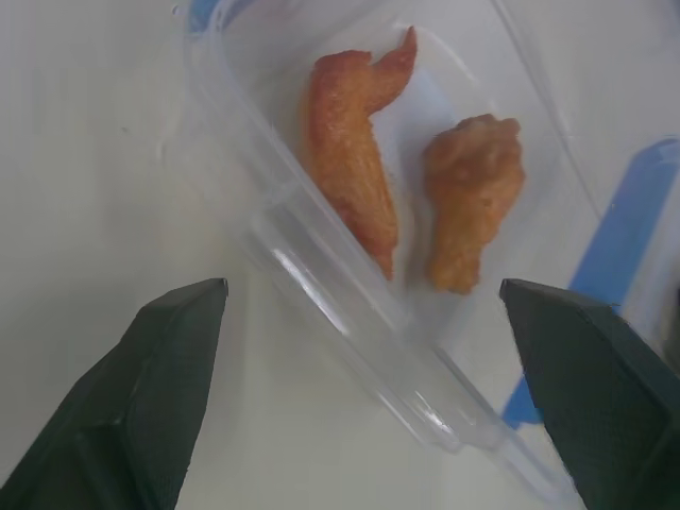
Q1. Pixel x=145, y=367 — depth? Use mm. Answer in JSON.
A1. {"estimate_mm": 62}

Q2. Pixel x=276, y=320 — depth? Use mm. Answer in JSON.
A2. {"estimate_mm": 132}

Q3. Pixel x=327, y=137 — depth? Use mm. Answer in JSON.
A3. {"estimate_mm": 136}

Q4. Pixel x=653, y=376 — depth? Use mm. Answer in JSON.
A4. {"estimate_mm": 60}

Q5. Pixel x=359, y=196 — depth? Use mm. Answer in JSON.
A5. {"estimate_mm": 141}

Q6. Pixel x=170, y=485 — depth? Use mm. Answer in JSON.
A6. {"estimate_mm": 67}

